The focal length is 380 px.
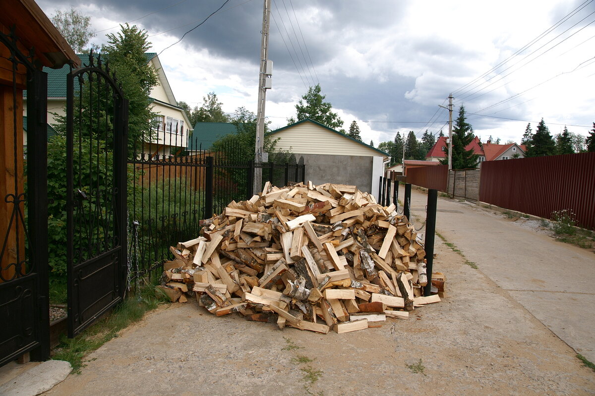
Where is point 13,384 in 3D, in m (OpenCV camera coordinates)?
(-2.11, 1.38, 2.84)

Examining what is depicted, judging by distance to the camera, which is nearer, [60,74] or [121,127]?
[121,127]

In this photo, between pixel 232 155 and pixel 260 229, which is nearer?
pixel 260 229

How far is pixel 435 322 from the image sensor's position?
442 centimetres

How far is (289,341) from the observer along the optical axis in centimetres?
382

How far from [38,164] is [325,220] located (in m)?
3.49

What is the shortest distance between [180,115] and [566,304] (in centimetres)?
2675

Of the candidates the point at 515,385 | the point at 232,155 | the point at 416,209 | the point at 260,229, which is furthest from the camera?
the point at 416,209

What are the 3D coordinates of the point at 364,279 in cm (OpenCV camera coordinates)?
(85, 103, 485)

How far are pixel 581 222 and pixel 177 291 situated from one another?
35.6ft

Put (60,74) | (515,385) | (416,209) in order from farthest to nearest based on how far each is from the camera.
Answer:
(60,74)
(416,209)
(515,385)

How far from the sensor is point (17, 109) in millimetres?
3146

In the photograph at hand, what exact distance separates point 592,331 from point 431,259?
184 cm

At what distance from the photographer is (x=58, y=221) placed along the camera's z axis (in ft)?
14.3

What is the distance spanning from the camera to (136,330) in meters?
3.96

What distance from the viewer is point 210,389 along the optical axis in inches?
116

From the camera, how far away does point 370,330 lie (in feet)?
13.7

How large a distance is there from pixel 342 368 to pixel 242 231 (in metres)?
2.37

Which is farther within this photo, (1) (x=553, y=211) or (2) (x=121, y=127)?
(1) (x=553, y=211)

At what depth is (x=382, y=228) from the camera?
5.43 m

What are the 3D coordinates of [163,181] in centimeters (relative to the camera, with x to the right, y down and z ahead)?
(-181, -23, 515)

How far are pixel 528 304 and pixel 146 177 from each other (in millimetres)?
9428

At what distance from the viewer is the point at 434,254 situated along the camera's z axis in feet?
24.7
